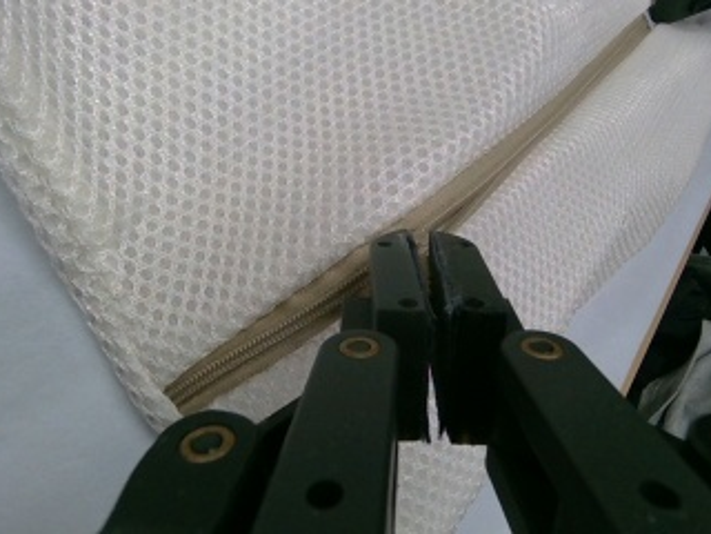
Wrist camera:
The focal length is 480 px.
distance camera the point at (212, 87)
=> 12.7cm.
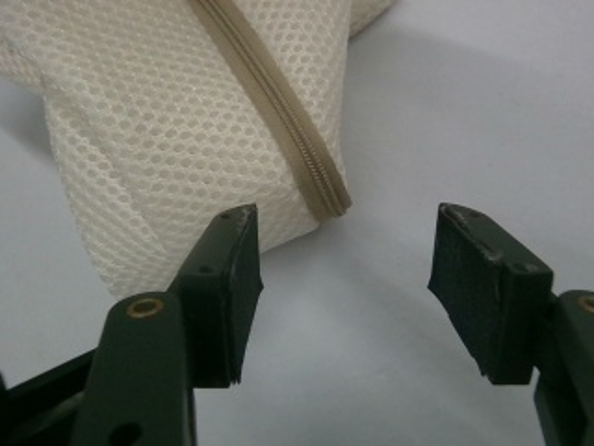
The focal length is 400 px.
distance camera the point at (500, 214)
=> 14.4cm.
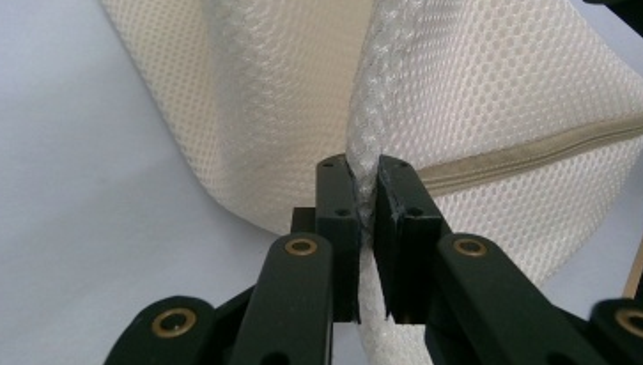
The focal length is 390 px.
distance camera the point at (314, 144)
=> 17.0cm.
